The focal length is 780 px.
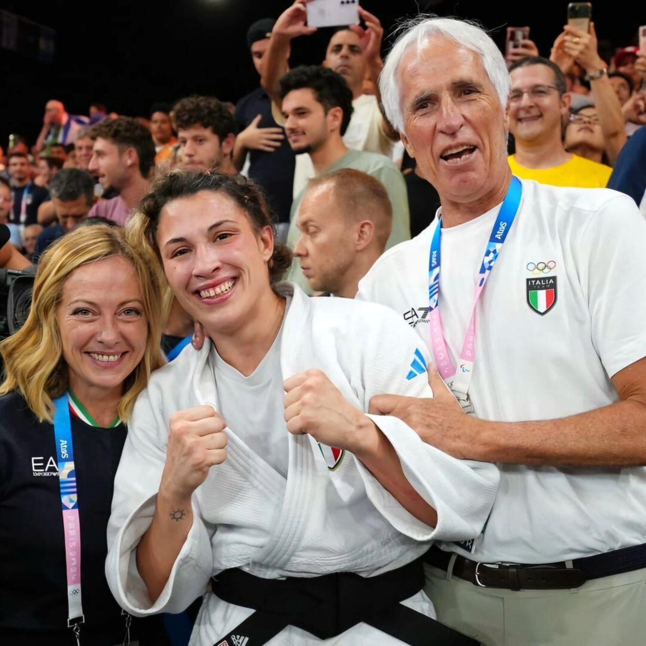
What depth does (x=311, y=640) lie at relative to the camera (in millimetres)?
1764

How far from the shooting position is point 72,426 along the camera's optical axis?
7.02 ft

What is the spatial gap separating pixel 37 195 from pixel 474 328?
6.96m

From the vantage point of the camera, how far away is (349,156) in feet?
13.8

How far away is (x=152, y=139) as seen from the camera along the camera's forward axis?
17.6 ft

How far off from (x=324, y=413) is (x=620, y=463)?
66cm

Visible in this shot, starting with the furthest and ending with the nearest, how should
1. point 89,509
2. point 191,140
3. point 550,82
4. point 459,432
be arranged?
point 191,140 → point 550,82 → point 89,509 → point 459,432

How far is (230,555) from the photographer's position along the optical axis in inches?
71.7

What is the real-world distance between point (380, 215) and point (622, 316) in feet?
6.63

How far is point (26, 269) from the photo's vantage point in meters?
2.61

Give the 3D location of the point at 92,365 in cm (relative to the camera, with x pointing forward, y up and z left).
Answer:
(212, -12, 63)

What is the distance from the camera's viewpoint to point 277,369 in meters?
1.92

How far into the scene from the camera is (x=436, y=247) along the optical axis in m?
1.99

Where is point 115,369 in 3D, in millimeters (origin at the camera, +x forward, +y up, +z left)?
(2121, -126, 565)

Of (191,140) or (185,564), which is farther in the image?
(191,140)

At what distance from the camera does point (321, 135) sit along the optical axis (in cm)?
427

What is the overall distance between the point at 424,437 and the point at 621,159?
1564 millimetres

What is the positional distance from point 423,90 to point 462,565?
1177 mm

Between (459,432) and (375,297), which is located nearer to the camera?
(459,432)

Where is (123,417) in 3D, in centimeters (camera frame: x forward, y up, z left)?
(211, -26, 54)

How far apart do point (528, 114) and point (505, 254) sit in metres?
2.08

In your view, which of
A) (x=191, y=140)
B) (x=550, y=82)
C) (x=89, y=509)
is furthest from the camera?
(x=191, y=140)
